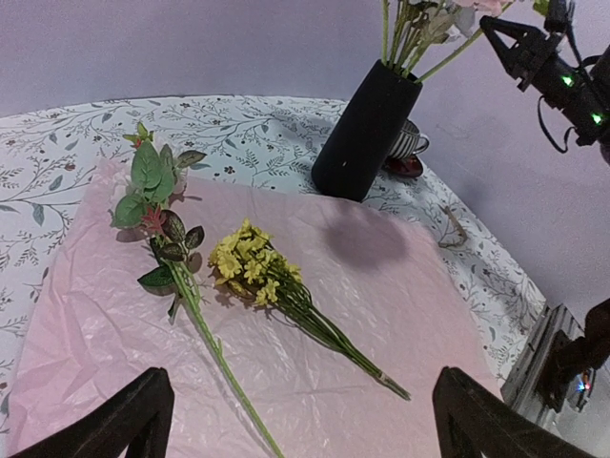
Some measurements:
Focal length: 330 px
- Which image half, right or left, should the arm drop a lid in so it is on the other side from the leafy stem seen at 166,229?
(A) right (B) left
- A
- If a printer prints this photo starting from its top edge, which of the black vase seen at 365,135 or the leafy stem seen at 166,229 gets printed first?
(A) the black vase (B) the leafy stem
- A
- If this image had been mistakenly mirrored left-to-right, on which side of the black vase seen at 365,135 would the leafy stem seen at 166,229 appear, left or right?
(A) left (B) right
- B
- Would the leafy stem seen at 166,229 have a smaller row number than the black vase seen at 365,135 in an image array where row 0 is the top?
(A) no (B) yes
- A
